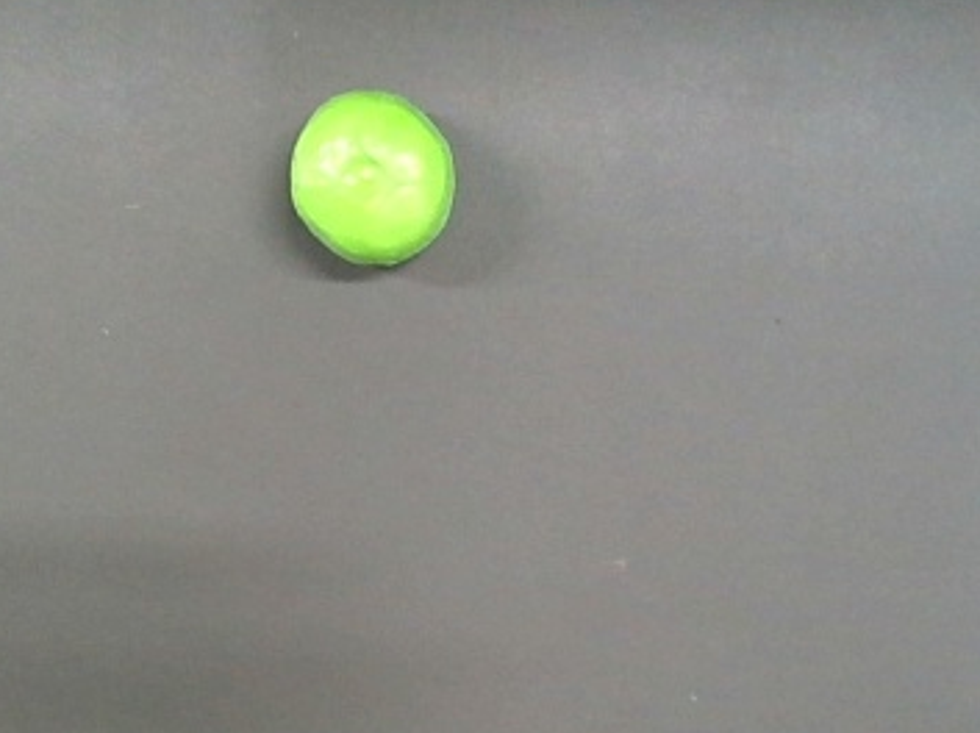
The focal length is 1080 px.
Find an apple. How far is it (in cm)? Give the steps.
Location: (373, 179)
Opposite edges: (310, 116), (434, 240)
Apparent span = sqrt((434 - 310)**2 + (240 - 116)**2) = 175 px
Actual span ~ 7.6 cm
Distance = focal length * actual span / apparent span = 1080 * 7.6 / 175 = 46.9 cm
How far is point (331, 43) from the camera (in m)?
0.514
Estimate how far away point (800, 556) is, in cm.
56.3
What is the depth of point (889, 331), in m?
0.536
